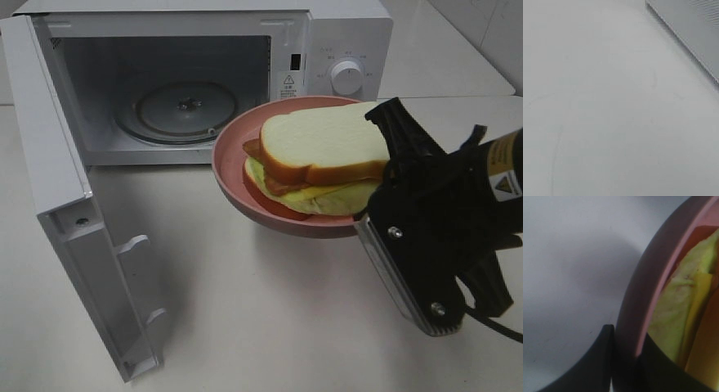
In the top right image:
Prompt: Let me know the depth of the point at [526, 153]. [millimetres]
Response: 419 mm

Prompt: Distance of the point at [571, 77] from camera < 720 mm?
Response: yes

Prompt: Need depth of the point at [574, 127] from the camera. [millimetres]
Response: 437 mm

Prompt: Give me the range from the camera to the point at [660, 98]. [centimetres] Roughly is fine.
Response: 46 cm

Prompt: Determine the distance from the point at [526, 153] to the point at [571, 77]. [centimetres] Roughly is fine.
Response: 9 cm

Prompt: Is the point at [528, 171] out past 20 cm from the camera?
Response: yes

